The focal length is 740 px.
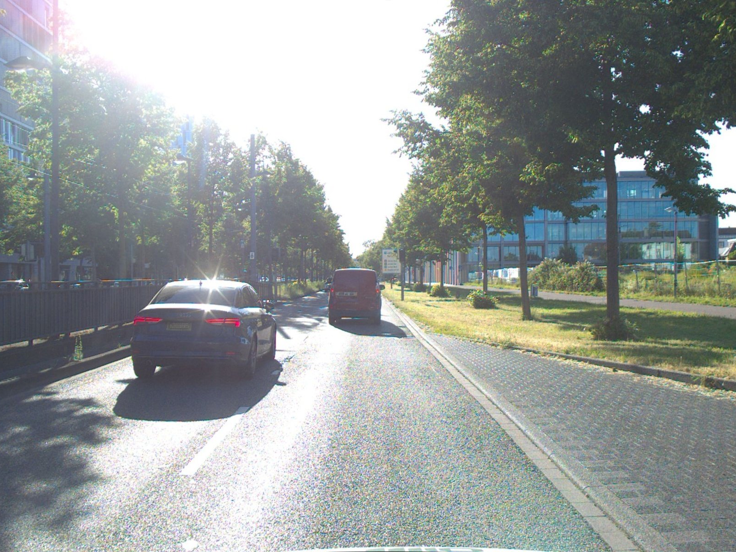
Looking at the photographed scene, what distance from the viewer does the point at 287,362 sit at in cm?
1383

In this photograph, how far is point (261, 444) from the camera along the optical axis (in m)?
7.00

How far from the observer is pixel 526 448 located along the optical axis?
272 inches

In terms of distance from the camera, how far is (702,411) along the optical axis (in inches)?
322

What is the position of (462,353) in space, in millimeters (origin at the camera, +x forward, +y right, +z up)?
(15044, 1922, -1502)

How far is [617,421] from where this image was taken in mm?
7646

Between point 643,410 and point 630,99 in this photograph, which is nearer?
point 643,410

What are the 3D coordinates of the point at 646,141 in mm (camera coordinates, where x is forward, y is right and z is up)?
(15253, 5789, 2659)

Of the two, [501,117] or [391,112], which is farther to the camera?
[391,112]

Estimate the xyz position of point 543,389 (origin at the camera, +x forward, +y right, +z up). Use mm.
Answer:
(9888, 2344, -1453)

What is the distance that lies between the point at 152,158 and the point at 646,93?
11259 mm

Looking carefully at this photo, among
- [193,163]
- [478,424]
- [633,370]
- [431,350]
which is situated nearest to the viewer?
[478,424]

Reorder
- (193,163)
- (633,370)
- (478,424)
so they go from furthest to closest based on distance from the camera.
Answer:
(193,163) → (633,370) → (478,424)

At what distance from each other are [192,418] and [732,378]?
6.60 metres

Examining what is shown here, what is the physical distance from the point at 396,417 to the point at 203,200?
20.4m

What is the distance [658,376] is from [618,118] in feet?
28.9

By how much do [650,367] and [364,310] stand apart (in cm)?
1352

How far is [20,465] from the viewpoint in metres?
6.16

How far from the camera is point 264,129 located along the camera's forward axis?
157ft

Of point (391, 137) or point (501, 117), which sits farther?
point (391, 137)

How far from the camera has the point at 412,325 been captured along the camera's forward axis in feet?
82.3

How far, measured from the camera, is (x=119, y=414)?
8.56m

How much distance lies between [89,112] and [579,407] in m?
14.5
